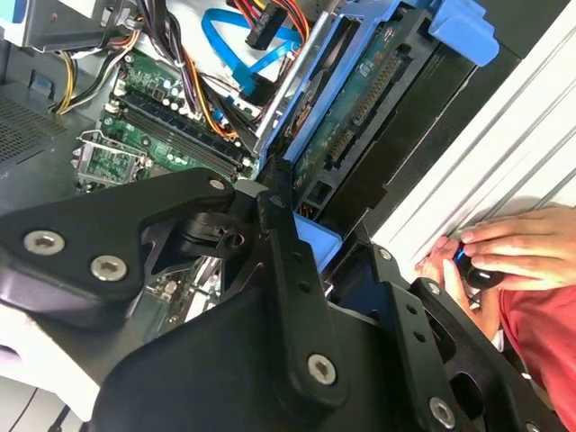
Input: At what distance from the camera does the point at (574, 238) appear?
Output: The camera is 36.3 centimetres from the point at (574, 238).
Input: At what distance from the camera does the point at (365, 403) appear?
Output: The camera is 6.7 centimetres from the point at (365, 403).
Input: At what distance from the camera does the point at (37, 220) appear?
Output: The camera is 6.7 centimetres from the point at (37, 220).
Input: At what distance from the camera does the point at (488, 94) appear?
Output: The camera is 19.9 centimetres from the point at (488, 94).
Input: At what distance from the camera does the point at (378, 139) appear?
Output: The camera is 11.6 centimetres from the point at (378, 139).
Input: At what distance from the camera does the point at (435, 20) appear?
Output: The camera is 9.7 centimetres from the point at (435, 20).
